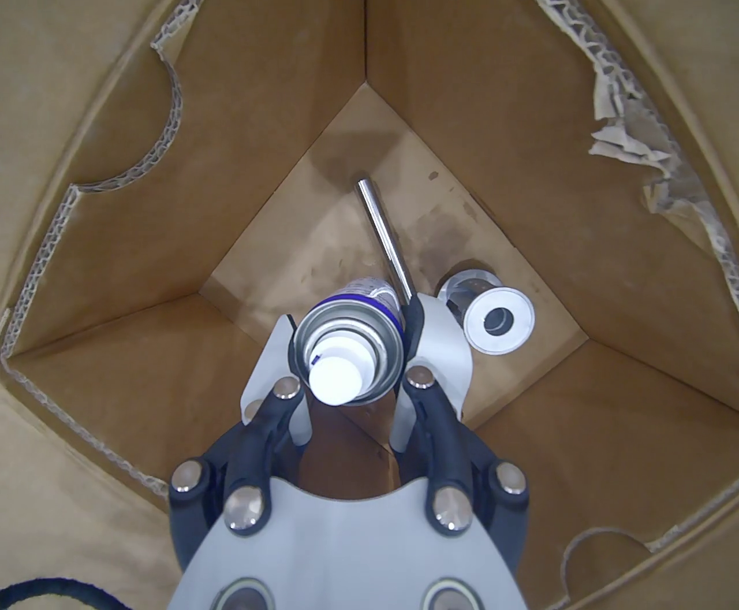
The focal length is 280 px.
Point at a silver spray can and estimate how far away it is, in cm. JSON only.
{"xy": [333, 375], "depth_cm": 9.1}
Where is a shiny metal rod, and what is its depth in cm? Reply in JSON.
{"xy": [383, 235], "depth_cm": 21.7}
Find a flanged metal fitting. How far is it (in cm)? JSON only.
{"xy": [494, 318], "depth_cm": 18.8}
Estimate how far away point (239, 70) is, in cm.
10.1
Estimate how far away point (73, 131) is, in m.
0.074
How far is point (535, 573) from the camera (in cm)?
16.7
